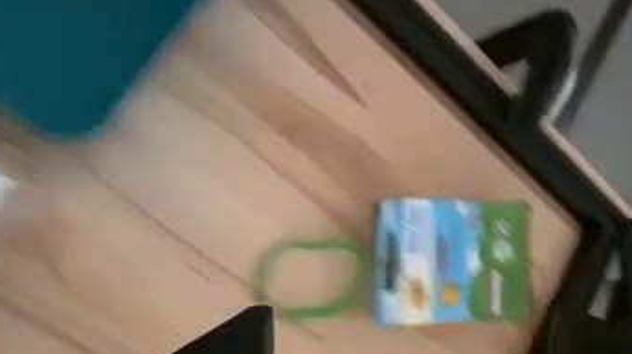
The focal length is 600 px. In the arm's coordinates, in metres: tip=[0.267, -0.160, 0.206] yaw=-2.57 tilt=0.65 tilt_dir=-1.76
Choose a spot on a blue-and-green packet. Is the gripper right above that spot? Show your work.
Blue-and-green packet: pixel (452, 263)
Spot straight below the gripper: (175, 298)
Gap right in the picture: about 0.161 m
Gap up in the picture: about 0.021 m
Picture right, in the arm's axes = (cos(yaw), sin(yaw)) = (cos(-2.57), sin(-2.57)) = (-0.841, -0.541)
Picture up, in the arm's axes = (-sin(yaw), cos(yaw)) = (0.541, -0.841)
Move = gap right * picture right + gap up * picture up = 0.161 * (-0.841, -0.541) + 0.021 * (0.541, -0.841) = (-0.124, -0.105) m
Target = tip + move = (0.267, -0.160) + (-0.124, -0.105) = (0.143, -0.265) m
Length of the move = sqrt((-0.124)^2 + (-0.105)^2) = 0.162 m
Lined up (within 0.02 m)? 0.162 >= 0.02, so no
